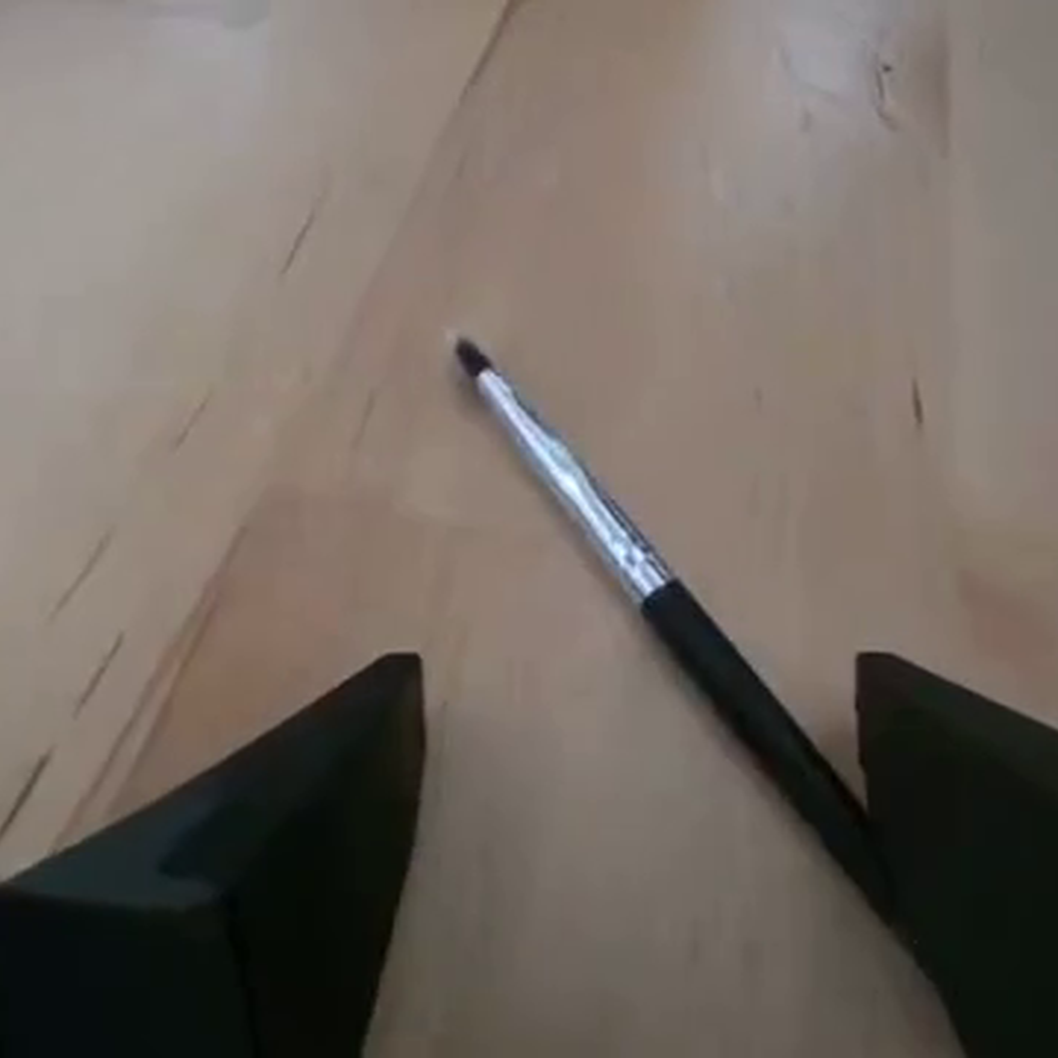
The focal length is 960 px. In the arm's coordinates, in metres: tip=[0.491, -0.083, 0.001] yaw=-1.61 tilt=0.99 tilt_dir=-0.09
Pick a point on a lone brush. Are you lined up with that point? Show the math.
Lone brush: pixel (645, 577)
Where the gripper would land, going straight down: (642, 712)
Error right in the picture ≈ 0.000 m
Error up in the picture ≈ 0.017 m
Picture right, in the arm's axes = (cos(yaw), sin(yaw)) = (cos(-1.61), sin(-1.61)) = (-0.039, -0.999)
Picture up, in the arm's axes = (-sin(yaw), cos(yaw)) = (0.999, -0.039)
Move = error right · picture right + error up · picture up = 0.000 · (-0.039, -0.999) + 0.017 · (0.999, -0.039) = (0.017, -0.001) m
Target = tip + move = (0.491, -0.083) + (0.017, -0.001) = (0.508, -0.084) m
Distance to move = √(0.017² + (-0.001)²) = 0.017 m
Lined up (within 0.02 m)? 0.017 < 0.02, so yes
